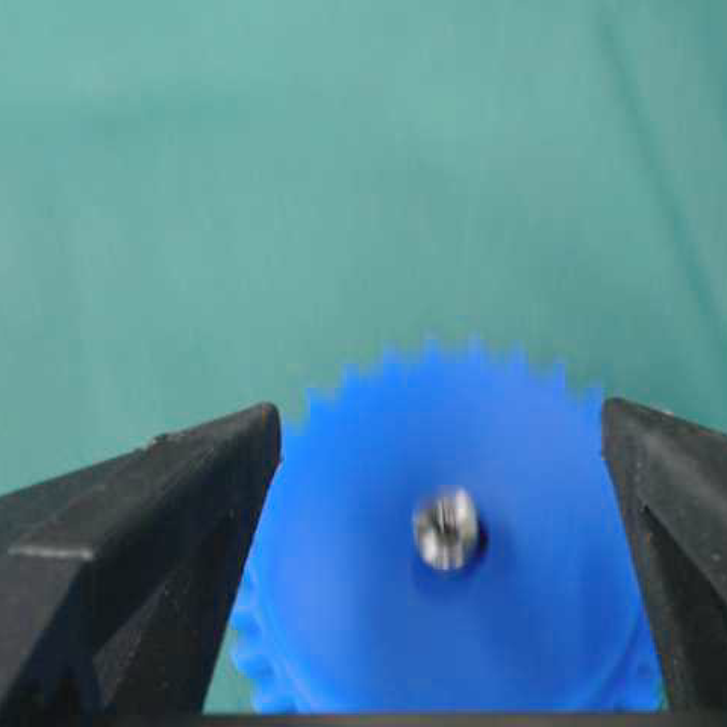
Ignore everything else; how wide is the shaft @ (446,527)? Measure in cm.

1.1 centimetres.

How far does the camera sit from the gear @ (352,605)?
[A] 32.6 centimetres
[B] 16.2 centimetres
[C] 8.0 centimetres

B

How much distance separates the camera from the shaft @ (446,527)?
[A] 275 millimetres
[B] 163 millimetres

B

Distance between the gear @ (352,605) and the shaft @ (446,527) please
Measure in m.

0.020 metres.

